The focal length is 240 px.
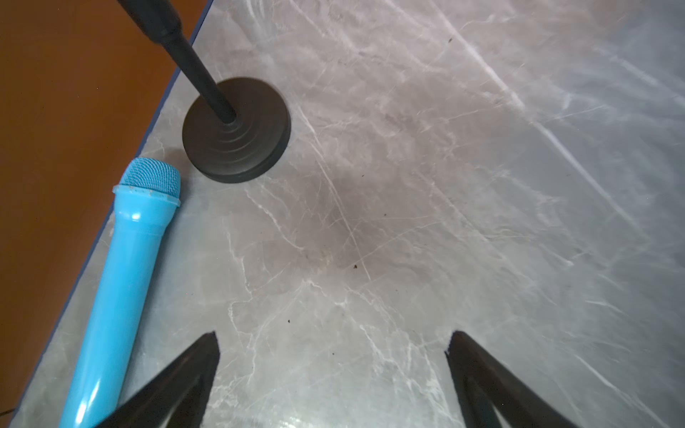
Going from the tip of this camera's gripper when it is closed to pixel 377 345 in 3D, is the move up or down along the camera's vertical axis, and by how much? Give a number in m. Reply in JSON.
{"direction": "down", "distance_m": 0.054}

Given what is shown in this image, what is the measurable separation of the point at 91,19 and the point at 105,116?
0.082m

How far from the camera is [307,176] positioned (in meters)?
0.245

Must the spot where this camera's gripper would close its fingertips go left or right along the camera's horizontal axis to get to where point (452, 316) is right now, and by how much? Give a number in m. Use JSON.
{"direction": "right", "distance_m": 0.097}

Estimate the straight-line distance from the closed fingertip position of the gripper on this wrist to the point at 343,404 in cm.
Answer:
13.2

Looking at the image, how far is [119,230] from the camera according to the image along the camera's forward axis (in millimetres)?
201

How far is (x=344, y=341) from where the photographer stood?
0.660 ft

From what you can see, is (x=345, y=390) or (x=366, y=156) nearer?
(x=345, y=390)

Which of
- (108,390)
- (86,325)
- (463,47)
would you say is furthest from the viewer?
(463,47)

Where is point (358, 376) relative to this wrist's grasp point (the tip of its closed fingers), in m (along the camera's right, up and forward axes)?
(0.018, -0.075, 0.098)

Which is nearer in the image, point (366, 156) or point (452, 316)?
point (452, 316)

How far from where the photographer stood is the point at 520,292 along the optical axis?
0.658ft

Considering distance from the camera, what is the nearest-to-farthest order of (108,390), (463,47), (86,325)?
(108,390) < (86,325) < (463,47)

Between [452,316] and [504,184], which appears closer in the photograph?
[452,316]

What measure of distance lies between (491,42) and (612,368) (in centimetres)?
30.4

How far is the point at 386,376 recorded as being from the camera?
0.629 ft

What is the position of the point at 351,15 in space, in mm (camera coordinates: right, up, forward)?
(21, 225, 298)

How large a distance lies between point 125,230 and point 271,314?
13.8cm

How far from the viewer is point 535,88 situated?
9.90 inches

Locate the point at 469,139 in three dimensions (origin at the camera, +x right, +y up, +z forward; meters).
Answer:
(0.135, 0.066, 0.241)

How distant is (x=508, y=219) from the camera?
21.7 cm

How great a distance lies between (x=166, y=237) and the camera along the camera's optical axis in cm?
23.7

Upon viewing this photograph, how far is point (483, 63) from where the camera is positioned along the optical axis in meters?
0.265

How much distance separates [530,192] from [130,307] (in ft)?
1.189

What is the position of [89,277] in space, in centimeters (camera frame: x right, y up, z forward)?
(-23.8, -6.1, 23.2)

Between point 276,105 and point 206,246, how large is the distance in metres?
0.152

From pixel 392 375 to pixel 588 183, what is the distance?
9.43 inches
